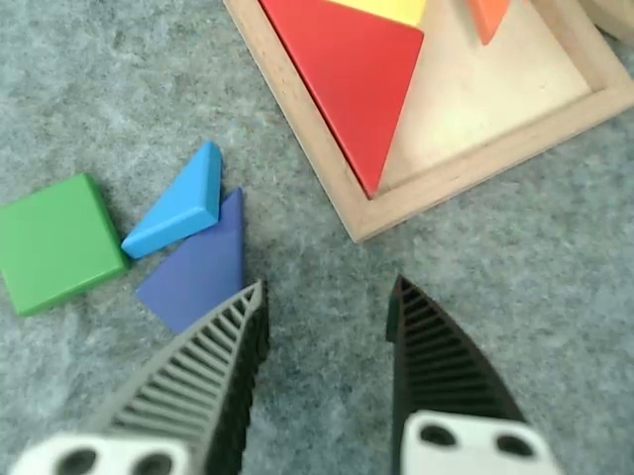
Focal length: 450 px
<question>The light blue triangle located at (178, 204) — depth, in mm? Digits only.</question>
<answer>141</answer>
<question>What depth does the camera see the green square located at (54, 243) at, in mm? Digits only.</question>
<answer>141</answer>
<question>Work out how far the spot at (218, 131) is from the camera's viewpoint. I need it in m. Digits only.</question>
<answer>0.161</answer>
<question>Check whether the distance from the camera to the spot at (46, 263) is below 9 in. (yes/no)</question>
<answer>Yes</answer>
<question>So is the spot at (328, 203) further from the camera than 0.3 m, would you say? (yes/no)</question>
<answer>No</answer>
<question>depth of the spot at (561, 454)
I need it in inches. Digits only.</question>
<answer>6.0</answer>
